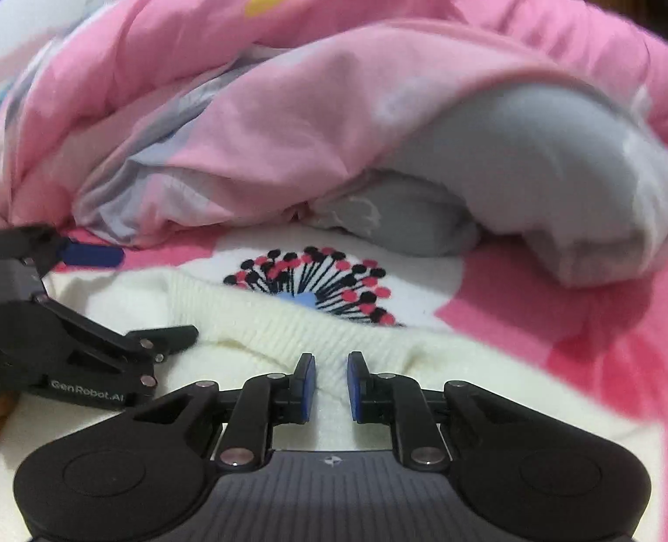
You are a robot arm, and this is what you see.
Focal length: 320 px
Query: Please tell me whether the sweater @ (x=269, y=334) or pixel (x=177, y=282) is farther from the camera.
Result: Pixel (x=177, y=282) is more distant.
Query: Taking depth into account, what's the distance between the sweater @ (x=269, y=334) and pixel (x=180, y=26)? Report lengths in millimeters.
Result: 251 mm or so.
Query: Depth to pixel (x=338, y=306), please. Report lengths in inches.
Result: Looks like 8 in.
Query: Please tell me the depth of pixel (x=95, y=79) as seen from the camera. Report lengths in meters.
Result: About 0.20 m from the camera.
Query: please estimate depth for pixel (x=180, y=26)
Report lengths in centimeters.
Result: Its depth is about 19 cm.
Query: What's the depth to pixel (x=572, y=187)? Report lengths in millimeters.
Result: Roughly 114 mm from the viewpoint.
